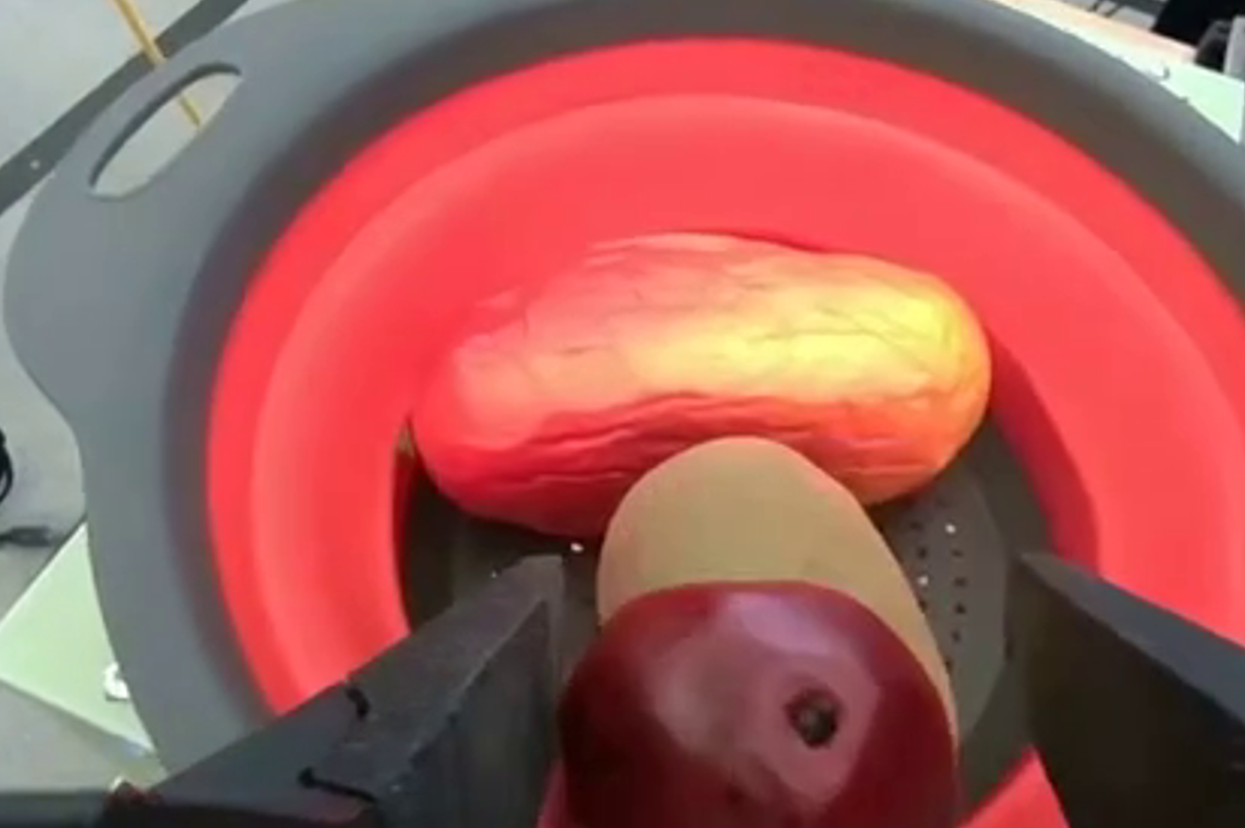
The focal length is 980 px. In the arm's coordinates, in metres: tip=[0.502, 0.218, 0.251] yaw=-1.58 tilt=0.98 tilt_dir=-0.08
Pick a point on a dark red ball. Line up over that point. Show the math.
Dark red ball: pixel (756, 769)
Spot straight below the gripper: (781, 588)
Offset right in the picture ≈ -0.005 m
Offset up in the picture ≈ -0.022 m
Picture right, in the arm's axes = (cos(yaw), sin(yaw)) = (cos(-1.58), sin(-1.58)) = (-0.009, -1.000)
Picture up, in the arm's axes = (-sin(yaw), cos(yaw)) = (1.000, -0.009)
Move = offset right * picture right + offset up * picture up = -0.005 * (-0.009, -1.000) + (-0.022) * (1.000, -0.009) = (-0.022, 0.005) m
Goal = tip + move = (0.502, 0.218) + (-0.022, 0.005) = (0.480, 0.223) m
Length of the move = sqrt((-0.022)^2 + 0.005^2) = 0.023 m
Lined up to begin with (within 0.02 m)? 0.023 >= 0.02, so no
